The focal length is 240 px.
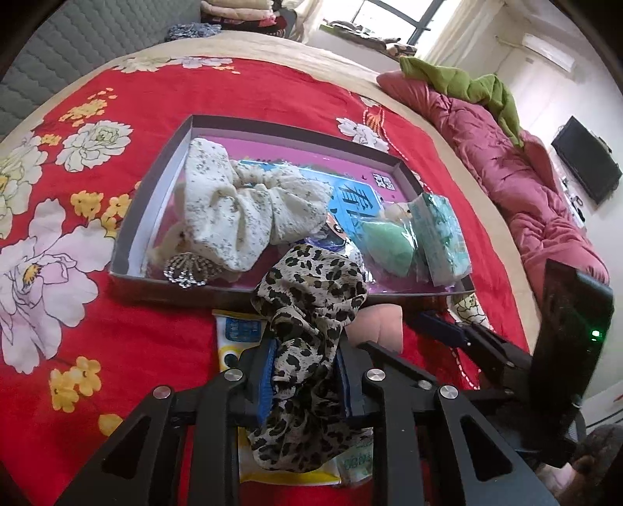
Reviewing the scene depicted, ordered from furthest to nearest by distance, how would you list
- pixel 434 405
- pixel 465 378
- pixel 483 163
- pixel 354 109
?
pixel 483 163 → pixel 354 109 → pixel 465 378 → pixel 434 405

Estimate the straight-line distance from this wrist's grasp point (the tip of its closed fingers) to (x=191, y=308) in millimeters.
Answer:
71

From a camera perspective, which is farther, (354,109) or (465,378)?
(354,109)

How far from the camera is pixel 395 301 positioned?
0.168 m

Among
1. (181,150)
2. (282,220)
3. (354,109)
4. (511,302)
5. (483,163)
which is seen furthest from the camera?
(483,163)

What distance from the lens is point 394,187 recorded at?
0.315 m

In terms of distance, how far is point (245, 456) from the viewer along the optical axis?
3.80 inches

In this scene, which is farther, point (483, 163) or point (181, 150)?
point (483, 163)

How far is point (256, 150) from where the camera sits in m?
0.256

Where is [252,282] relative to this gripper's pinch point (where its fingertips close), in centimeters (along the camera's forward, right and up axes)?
(1.1, -3.3, 2.6)

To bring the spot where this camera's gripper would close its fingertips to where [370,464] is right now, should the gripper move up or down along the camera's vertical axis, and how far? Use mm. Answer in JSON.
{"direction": "down", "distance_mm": 85}

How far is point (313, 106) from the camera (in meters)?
0.371

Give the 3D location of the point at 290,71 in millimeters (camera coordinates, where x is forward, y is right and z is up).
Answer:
(422, -40, 455)

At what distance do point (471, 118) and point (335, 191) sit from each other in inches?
34.22

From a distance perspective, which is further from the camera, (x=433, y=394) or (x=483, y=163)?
(x=483, y=163)

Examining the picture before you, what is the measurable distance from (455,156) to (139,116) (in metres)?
0.859

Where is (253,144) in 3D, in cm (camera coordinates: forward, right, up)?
(26.1, -6.5, 14.9)

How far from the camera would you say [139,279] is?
0.107 meters

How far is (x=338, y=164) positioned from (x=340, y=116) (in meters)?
0.180

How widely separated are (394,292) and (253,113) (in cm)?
31.0

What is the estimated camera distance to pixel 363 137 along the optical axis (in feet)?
1.204

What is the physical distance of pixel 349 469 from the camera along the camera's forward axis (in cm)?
10.2

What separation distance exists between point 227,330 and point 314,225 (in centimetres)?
8.0

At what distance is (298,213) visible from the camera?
134 millimetres

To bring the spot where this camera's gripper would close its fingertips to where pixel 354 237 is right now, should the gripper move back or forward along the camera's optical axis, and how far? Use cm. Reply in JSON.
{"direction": "forward", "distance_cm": 9.3}

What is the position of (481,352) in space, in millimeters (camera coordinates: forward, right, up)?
(142, 135, -66)

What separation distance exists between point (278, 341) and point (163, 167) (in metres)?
0.187
